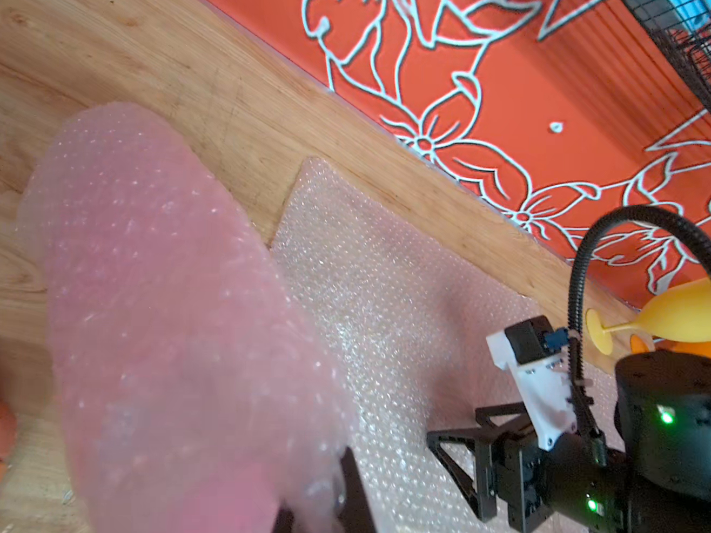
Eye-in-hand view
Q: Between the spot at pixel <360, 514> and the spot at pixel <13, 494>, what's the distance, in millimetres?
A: About 236 millimetres
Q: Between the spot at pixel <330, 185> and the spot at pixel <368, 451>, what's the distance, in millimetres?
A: About 259 millimetres
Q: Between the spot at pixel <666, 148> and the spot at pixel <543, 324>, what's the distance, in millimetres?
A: About 386 millimetres
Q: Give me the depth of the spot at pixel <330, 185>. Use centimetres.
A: About 41.3 centimetres
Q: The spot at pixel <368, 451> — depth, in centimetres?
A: About 32.6 centimetres
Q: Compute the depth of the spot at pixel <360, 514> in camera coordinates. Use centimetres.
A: About 7.1 centimetres
